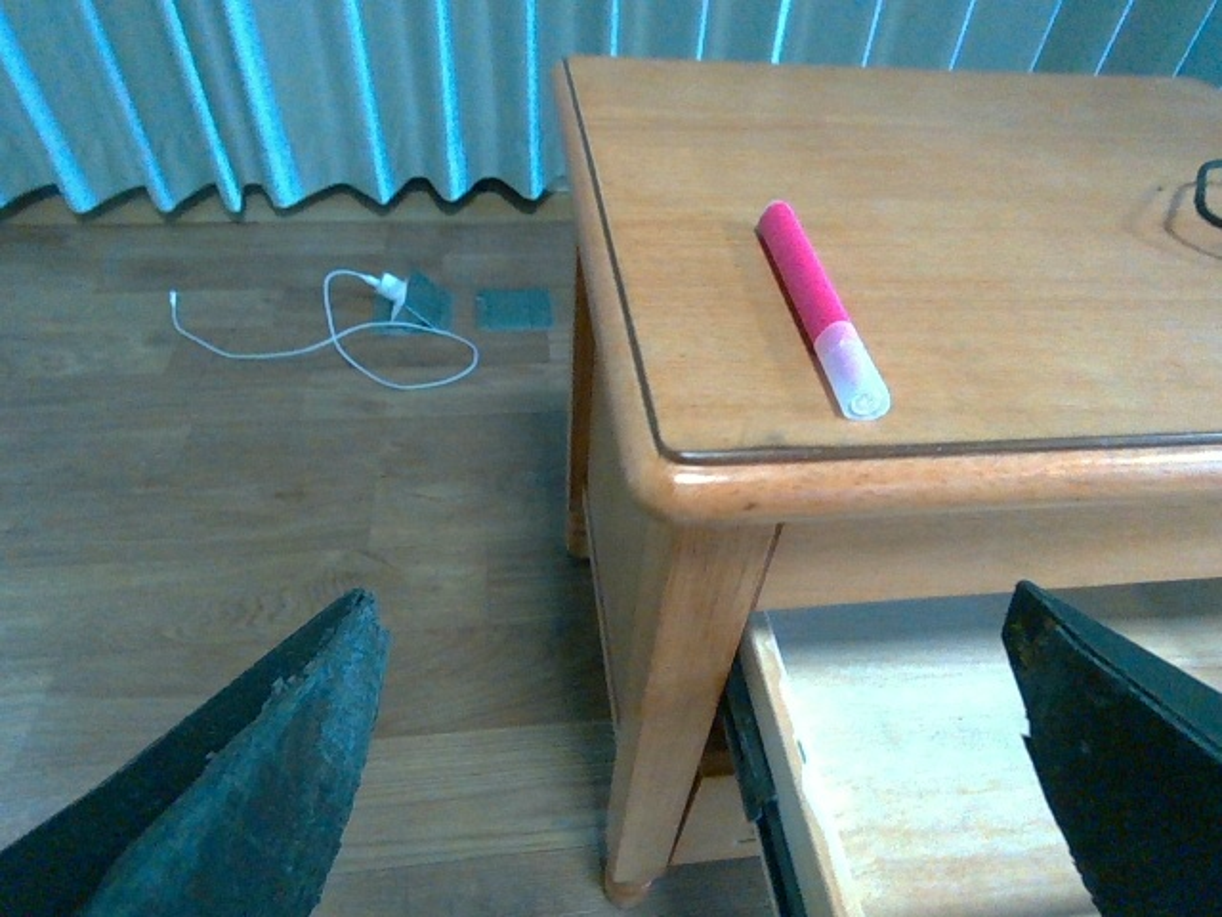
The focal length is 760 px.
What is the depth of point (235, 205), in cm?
144.9
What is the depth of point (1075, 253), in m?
0.372
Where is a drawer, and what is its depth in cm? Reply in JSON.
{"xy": [905, 810], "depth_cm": 36.3}
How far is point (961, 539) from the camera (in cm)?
29.5
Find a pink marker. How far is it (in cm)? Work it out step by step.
Position in the image: (863, 396)
Edges: (800, 322), (841, 302)
Size in the image = √((841 - 800)² + (322 - 302)²) = 46 px
Real size ≈ 1.7 cm
Distance from the camera = focal length · real size / size in the image = 760 · 1.7 / 46 = 28.1 cm
